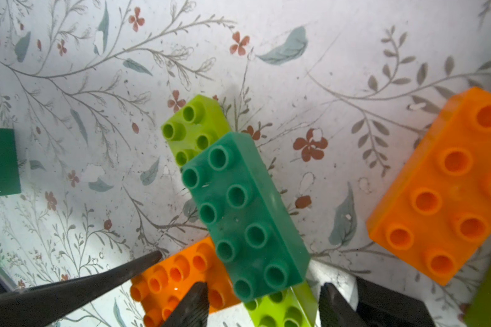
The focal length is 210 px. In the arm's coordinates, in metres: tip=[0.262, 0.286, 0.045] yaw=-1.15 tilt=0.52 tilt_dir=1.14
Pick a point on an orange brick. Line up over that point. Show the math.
Orange brick: pixel (490, 146)
Where the gripper would land: (265, 296)
Gap right in the image ≈ 0.078 m
Gap up in the image ≈ 0.062 m
Image right, in the arm's axes = (cos(yaw), sin(yaw)) = (cos(-1.15), sin(-1.15)) = (0.408, -0.913)
Image up, in the arm's axes = (-sin(yaw), cos(yaw)) = (0.913, 0.408)
Move = gap right * image right + gap up * image up = 0.078 * (0.408, -0.913) + 0.062 * (0.913, 0.408) = (0.088, -0.046) m
Target = tip + move = (0.262, 0.286) + (0.088, -0.046) = (0.350, 0.240) m
Length of the move = sqrt(0.088^2 + (-0.046)^2) = 0.099 m
Lined up already (within 0.02 m)? 0.099 >= 0.02, so no
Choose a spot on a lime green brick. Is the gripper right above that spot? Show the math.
Lime green brick: pixel (196, 126)
Where the gripper would land: (265, 296)
Gap right in the image ≈ -0.040 m
Gap up in the image ≈ 0.073 m
Image right, in the arm's axes = (cos(yaw), sin(yaw)) = (cos(-1.15), sin(-1.15)) = (0.408, -0.913)
Image up, in the arm's axes = (-sin(yaw), cos(yaw)) = (0.913, 0.408)
Move = gap right * image right + gap up * image up = -0.040 * (0.408, -0.913) + 0.073 * (0.913, 0.408) = (0.050, 0.066) m
Target = tip + move = (0.262, 0.286) + (0.050, 0.066) = (0.312, 0.352) m
Length of the move = sqrt(0.050^2 + 0.066^2) = 0.083 m
Lined up (within 0.02 m)? 0.083 >= 0.02, so no
